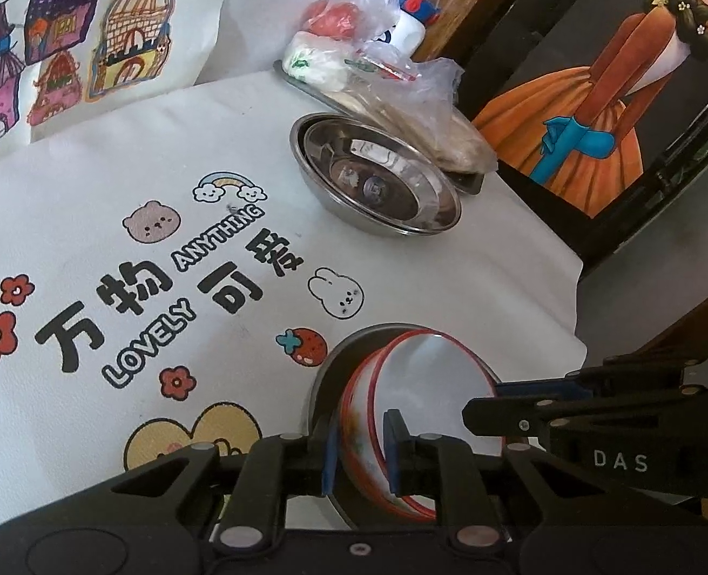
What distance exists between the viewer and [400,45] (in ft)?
1.593

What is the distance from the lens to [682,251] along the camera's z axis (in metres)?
1.053

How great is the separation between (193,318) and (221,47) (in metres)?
0.316

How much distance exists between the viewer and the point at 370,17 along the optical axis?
428mm

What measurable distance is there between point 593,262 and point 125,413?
67.51 inches

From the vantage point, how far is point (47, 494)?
11.9cm

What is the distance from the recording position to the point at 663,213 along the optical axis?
128.1cm

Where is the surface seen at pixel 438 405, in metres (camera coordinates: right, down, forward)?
(0.039, 0.054, 0.177)

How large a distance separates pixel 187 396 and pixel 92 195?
6.03 inches

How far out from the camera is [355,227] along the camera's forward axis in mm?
328

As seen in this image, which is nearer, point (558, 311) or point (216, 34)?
point (216, 34)

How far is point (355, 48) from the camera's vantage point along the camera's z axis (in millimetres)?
434

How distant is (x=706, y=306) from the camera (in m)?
0.721

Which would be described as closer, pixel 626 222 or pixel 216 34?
pixel 216 34

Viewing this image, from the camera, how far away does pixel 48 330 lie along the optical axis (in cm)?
16.2

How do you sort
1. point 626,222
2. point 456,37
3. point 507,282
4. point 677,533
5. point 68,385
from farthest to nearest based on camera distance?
point 626,222
point 456,37
point 507,282
point 68,385
point 677,533

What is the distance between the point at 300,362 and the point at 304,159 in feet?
0.538

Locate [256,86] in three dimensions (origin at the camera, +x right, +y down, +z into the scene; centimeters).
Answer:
(-11.1, -23.3, 41.4)

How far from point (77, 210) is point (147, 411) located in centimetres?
14.1

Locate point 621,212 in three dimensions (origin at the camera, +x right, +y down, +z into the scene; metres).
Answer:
(0.898, -0.273, 1.135)

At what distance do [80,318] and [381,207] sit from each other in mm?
256

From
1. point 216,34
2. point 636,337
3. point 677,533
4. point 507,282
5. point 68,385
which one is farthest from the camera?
point 636,337
